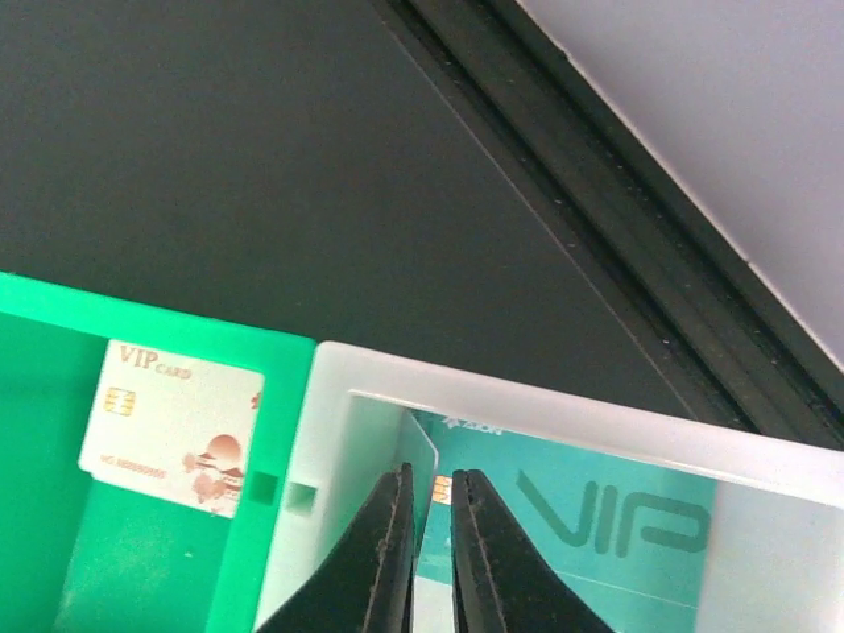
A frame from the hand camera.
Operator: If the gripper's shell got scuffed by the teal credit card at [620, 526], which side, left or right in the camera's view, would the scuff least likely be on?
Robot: Left.
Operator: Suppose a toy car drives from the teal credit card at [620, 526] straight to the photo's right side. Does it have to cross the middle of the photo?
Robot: No.
